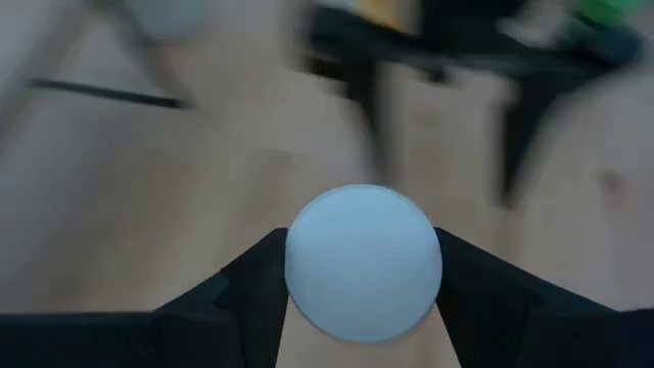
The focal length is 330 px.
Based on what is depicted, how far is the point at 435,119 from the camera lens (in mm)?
334

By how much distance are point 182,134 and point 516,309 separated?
13.79 inches

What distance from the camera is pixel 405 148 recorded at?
1.057ft

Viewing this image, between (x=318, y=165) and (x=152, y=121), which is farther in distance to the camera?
(x=152, y=121)

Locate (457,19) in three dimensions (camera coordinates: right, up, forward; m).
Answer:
(0.066, 0.086, 0.169)

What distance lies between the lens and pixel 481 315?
7.4 cm

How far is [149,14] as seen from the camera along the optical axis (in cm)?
37.2

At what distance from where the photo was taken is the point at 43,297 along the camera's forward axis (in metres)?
0.282

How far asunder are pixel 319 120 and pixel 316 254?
0.873 ft

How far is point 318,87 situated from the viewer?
0.359 meters

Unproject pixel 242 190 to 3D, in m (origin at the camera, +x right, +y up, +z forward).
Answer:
(-0.083, -0.003, 0.314)

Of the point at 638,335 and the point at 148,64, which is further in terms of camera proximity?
the point at 148,64

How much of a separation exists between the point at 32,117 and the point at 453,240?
470mm

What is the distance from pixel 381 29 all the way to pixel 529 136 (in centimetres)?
9.7

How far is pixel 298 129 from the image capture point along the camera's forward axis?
0.339 metres

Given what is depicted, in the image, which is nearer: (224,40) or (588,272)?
(588,272)

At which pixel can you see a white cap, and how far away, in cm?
(364, 260), 8.9 cm

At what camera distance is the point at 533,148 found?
0.177m
